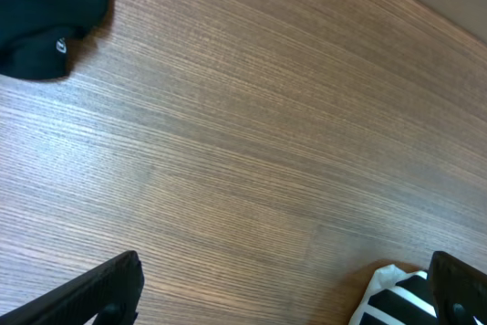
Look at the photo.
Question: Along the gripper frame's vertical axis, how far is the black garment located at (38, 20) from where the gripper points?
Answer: 7.0 cm up

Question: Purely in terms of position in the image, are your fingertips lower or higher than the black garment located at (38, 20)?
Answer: lower

